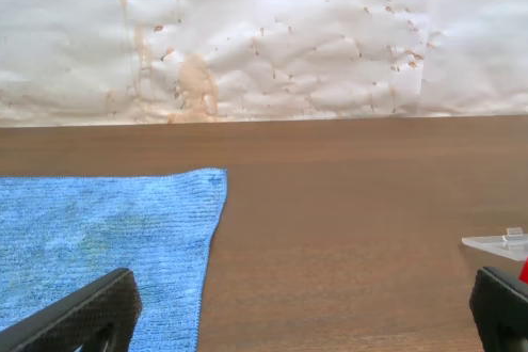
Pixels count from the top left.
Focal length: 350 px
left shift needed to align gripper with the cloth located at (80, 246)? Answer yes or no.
Yes
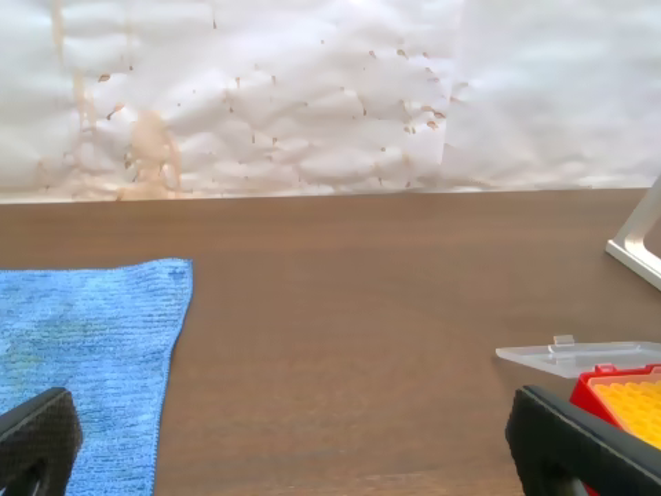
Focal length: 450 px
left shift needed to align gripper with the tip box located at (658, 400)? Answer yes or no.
No
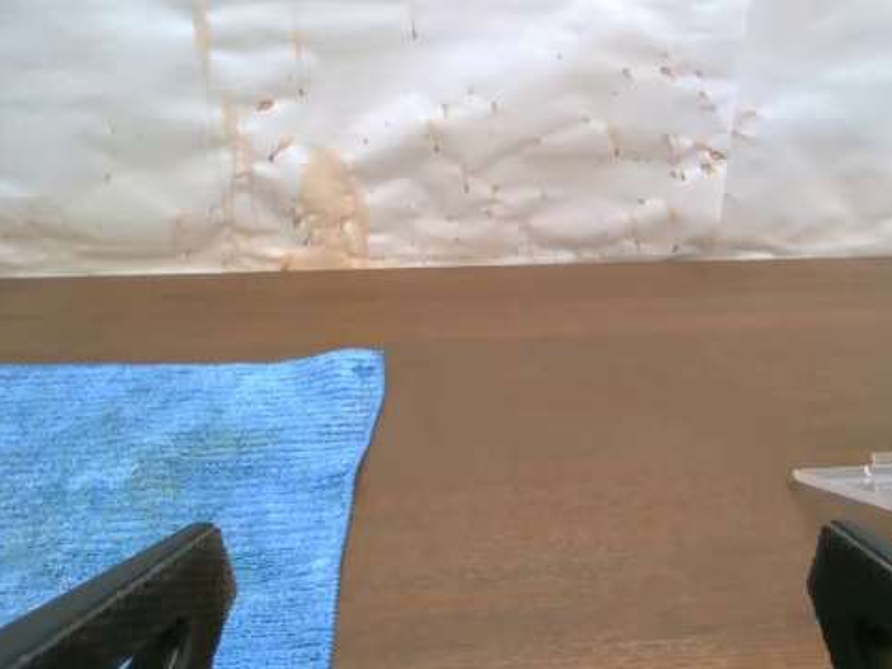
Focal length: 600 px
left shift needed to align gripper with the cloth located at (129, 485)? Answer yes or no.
Yes
